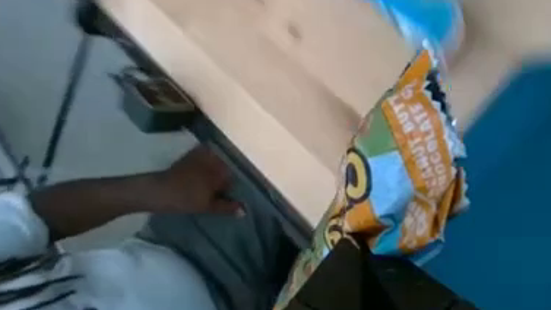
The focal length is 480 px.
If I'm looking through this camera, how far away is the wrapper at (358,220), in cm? 9.9 centimeters.
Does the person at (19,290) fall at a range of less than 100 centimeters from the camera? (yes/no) Yes.
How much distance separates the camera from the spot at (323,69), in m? 0.344 meters.
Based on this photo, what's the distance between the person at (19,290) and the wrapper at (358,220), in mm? 708 millimeters.
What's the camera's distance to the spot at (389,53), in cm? 30.9 centimeters.
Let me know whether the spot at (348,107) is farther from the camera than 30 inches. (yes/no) No.
